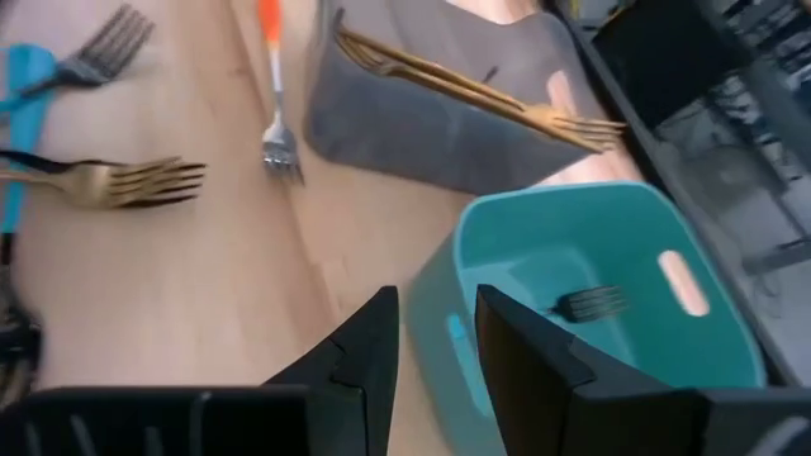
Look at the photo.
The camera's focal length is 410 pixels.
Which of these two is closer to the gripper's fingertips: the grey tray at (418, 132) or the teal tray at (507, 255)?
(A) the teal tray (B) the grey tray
B
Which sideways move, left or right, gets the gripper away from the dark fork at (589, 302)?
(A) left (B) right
A
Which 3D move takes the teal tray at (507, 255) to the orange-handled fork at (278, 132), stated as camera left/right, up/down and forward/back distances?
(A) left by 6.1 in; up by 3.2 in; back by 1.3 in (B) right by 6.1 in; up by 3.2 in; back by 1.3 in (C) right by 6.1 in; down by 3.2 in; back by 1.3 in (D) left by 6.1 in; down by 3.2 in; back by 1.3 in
A
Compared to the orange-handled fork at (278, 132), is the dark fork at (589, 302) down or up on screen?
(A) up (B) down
B
